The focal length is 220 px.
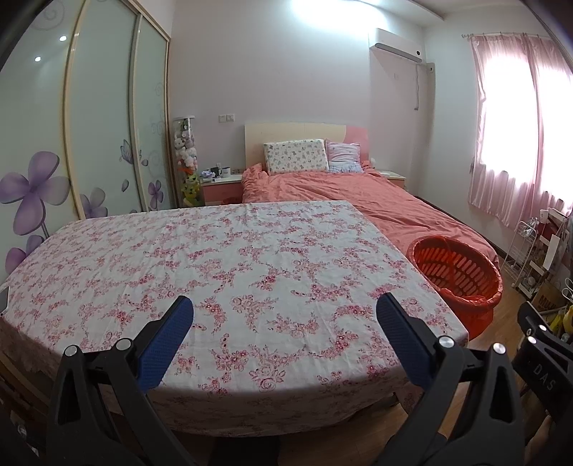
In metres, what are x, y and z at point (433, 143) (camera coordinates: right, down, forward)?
(2.190, -1.339, 2.544)

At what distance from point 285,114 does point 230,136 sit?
0.679m

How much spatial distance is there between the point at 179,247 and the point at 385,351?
45.5 cm

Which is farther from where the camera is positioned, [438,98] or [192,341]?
[438,98]

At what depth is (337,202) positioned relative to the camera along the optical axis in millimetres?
729

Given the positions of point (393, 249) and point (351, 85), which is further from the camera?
point (351, 85)

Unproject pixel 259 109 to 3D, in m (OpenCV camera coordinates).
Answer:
(-0.300, -1.412, 2.212)

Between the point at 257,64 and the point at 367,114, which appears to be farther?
the point at 367,114

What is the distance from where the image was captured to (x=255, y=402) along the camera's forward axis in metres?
0.199

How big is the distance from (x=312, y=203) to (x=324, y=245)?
0.271 metres

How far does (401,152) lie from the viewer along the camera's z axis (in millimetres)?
2735

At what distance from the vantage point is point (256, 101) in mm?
2167

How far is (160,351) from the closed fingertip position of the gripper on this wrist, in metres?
0.079

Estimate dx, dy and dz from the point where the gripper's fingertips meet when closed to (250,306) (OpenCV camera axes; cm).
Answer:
(-5.2, 7.3, 18.7)

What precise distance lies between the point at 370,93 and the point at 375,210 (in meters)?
1.955

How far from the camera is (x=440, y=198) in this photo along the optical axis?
2.594 meters

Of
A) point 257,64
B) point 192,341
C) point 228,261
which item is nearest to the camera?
point 192,341

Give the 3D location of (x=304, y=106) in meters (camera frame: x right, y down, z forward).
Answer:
(0.218, -1.495, 2.274)

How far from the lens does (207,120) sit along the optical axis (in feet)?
7.073

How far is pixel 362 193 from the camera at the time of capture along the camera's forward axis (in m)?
1.749

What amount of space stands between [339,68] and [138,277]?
2.911 m

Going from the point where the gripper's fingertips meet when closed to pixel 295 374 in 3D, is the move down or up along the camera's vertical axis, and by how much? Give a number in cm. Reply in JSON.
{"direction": "down", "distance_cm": 12.6}

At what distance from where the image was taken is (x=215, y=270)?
395 millimetres

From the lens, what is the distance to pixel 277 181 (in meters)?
1.983

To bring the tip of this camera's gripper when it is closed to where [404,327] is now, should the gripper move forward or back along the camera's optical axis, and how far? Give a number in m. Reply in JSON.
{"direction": "back", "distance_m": 0.047}

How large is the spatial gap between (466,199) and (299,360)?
3.066 m

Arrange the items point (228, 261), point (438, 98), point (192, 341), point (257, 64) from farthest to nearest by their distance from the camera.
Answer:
point (438, 98) → point (257, 64) → point (228, 261) → point (192, 341)
